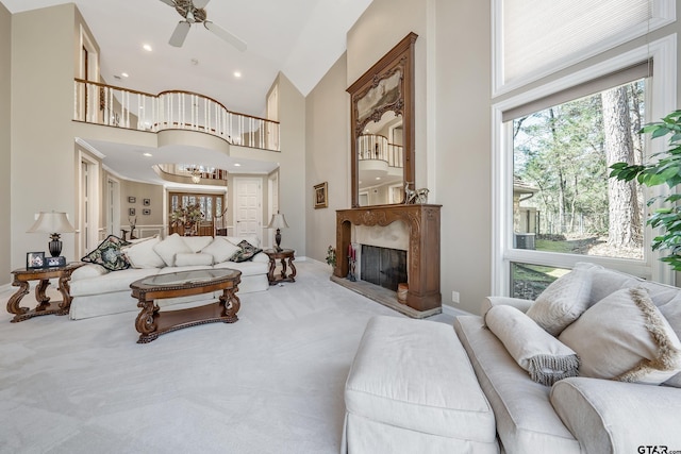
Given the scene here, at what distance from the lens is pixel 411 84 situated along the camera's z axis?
326cm

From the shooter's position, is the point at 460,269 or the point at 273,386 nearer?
the point at 273,386

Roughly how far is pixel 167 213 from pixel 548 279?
480 inches

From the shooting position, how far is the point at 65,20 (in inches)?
167

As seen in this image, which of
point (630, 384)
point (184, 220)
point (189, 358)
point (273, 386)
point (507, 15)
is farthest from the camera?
point (184, 220)

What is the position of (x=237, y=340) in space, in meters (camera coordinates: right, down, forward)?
(-0.94, 1.05, 2.32)

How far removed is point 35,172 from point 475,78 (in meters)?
6.55

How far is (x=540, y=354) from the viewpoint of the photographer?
1044 millimetres

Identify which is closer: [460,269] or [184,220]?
[460,269]

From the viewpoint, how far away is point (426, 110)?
10.1 ft

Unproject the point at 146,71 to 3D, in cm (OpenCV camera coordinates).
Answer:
(-499, -399, 647)

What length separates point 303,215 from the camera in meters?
6.70

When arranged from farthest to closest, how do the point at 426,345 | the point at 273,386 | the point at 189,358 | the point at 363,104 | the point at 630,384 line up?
the point at 363,104, the point at 189,358, the point at 273,386, the point at 426,345, the point at 630,384

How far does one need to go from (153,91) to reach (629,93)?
9972mm

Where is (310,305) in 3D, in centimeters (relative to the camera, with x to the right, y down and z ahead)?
(-39, 102, 328)

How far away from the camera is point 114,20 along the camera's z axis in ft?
16.1

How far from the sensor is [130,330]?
8.28 ft

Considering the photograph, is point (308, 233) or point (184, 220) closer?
point (308, 233)

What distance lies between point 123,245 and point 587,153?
535 cm

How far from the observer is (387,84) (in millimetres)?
3635

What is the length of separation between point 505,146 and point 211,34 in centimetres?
604

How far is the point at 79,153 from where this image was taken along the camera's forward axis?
4535mm

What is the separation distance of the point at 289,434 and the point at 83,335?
7.97ft
